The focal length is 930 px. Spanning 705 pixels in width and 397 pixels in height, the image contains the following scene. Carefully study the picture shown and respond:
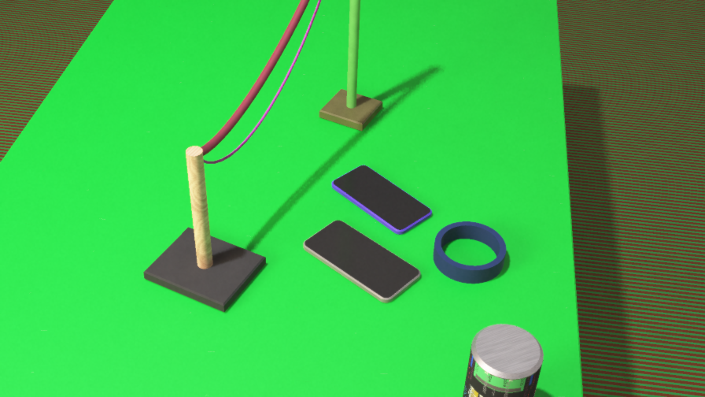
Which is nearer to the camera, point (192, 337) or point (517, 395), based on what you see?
point (517, 395)

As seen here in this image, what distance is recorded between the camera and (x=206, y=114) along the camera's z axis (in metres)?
1.445

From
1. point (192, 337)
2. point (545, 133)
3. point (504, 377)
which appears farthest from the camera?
point (545, 133)

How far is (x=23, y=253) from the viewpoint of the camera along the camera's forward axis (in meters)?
1.197

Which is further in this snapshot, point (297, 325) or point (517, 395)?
point (297, 325)

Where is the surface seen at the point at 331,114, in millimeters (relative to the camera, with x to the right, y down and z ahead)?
(-32, -129, 1432)

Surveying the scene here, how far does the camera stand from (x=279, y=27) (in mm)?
1658

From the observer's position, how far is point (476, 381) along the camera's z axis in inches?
37.73

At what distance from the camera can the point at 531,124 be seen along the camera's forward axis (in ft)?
4.768

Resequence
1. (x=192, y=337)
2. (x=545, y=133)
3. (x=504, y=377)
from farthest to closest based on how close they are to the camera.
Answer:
1. (x=545, y=133)
2. (x=192, y=337)
3. (x=504, y=377)

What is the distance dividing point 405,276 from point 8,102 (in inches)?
71.52

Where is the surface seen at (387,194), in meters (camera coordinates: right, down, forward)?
(0.049, -0.006, 1.298)

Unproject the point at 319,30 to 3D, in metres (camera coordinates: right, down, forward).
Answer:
(-0.058, -0.298, 1.654)

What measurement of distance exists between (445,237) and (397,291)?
11.6 cm

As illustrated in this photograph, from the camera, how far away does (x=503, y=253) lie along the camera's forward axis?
1190 mm

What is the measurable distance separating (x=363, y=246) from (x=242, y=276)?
0.538 ft

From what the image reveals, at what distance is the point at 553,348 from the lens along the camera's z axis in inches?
43.39

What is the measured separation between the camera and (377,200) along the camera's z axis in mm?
1287

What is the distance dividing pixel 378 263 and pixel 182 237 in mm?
257

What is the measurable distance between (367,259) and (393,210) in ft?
0.340

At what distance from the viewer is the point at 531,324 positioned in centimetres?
113.1

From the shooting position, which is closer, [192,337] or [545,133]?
[192,337]

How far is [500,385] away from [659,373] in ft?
3.714
